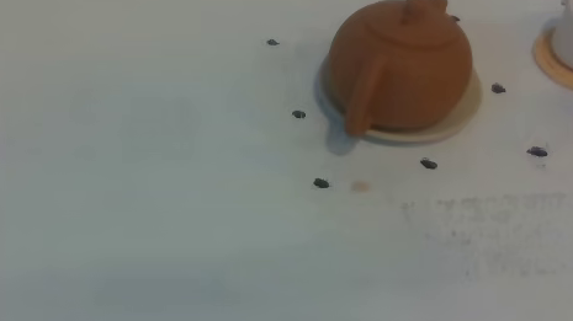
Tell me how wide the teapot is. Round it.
3 in.
